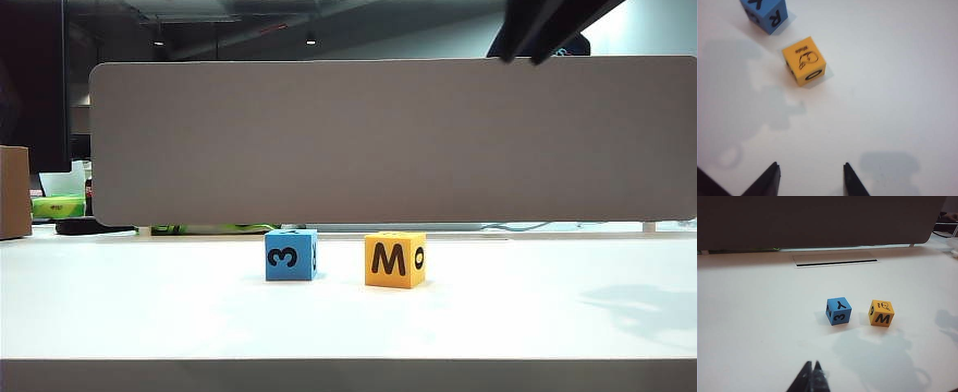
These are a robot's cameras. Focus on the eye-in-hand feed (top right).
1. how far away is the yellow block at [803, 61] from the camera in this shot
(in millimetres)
275
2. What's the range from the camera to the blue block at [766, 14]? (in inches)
11.4
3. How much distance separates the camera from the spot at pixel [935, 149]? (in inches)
12.2
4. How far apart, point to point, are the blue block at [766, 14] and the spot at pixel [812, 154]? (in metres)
0.230
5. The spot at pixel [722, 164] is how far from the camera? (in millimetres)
281
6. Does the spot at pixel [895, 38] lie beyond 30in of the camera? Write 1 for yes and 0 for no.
0
